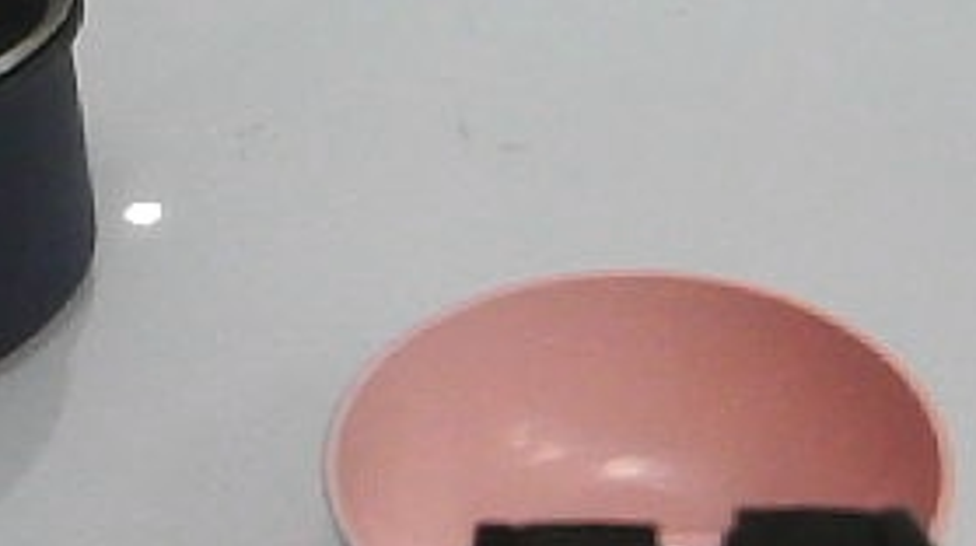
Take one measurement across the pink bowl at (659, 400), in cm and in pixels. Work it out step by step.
True size ≈ 13.3 cm
Edges: (326, 469), (941, 437)
Apparent size = sqrt((941 - 326)^2 + (469 - 437)^2) = 616 px
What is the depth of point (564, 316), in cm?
42.3
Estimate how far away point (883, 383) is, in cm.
39.1
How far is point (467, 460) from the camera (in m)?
0.41
